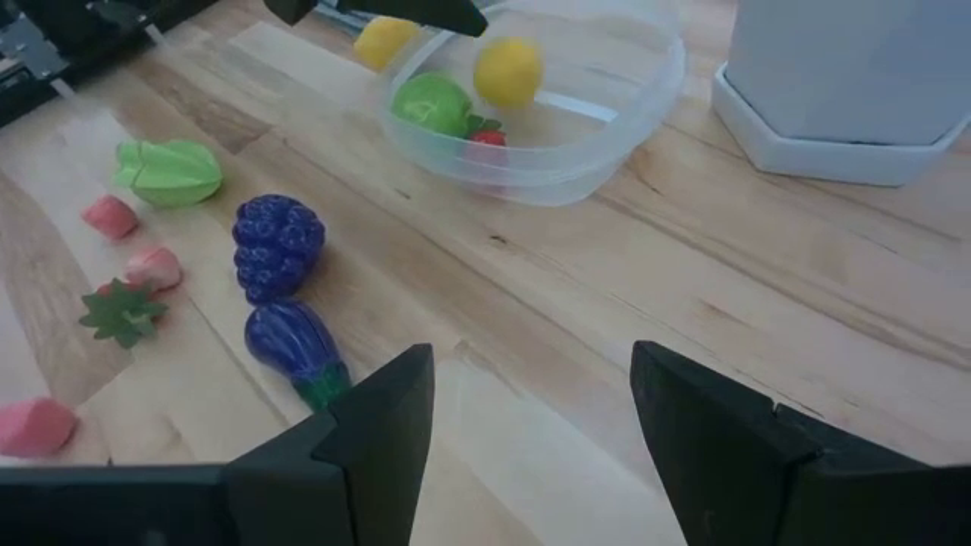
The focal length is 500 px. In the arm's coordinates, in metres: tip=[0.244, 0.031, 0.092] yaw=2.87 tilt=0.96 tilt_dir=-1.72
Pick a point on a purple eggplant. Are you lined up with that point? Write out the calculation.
Purple eggplant: pixel (296, 345)
Spot straight below the gripper: (562, 474)
Error right in the image ≈ -0.121 m
Error up in the image ≈ 0.058 m
Image right, in the arm's axes = (cos(yaw), sin(yaw)) = (cos(2.87), sin(2.87)) = (-0.963, 0.268)
Image up, in the arm's axes = (-sin(yaw), cos(yaw)) = (-0.268, -0.963)
Move = error right × image right + error up × image up = -0.121 × (-0.963, 0.268) + 0.058 × (-0.268, -0.963) = (0.101, -0.088) m
New position = tip + move = (0.244, 0.031) + (0.101, -0.088) = (0.345, -0.057) m
Length of the move = √(0.101² + (-0.088)²) = 0.134 m
Lined up (within 0.02 m)? 0.134 ≥ 0.02, so no
